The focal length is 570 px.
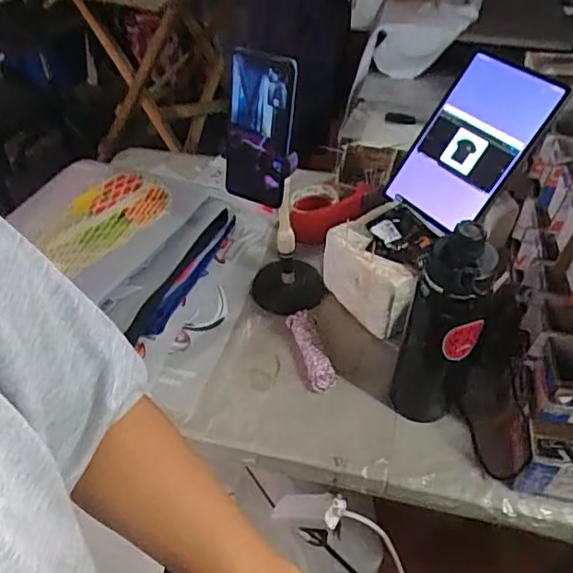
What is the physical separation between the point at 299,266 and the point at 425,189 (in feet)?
0.755

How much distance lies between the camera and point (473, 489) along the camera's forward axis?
0.656m

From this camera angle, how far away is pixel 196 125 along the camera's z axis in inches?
93.54

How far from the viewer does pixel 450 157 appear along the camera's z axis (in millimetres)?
832

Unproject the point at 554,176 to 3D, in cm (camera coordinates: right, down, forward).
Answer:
(34.0, -14.0, 72.4)

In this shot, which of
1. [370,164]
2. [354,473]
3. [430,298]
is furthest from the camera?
[370,164]

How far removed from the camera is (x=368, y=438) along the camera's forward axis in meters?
0.706

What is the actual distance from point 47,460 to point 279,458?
16.70 inches

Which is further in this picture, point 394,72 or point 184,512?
point 394,72

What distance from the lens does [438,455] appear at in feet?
2.262

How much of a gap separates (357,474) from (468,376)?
0.642 ft

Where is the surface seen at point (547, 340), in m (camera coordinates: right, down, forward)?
(0.284, 0.059, 0.621)

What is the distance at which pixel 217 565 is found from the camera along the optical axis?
396mm

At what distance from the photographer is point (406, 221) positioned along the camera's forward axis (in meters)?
0.819

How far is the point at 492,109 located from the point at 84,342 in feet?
2.476

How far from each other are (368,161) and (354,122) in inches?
15.39

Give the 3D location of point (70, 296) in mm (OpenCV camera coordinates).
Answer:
(-135, 6, 356)

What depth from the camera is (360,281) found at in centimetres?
79.8

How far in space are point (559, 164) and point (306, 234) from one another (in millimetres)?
409

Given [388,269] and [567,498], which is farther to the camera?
[388,269]

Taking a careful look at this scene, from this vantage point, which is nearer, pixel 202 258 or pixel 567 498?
pixel 567 498

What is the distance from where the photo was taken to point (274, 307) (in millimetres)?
878

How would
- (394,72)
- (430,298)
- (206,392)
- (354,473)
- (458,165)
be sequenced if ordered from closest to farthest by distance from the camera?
(430,298) → (354,473) → (206,392) → (458,165) → (394,72)
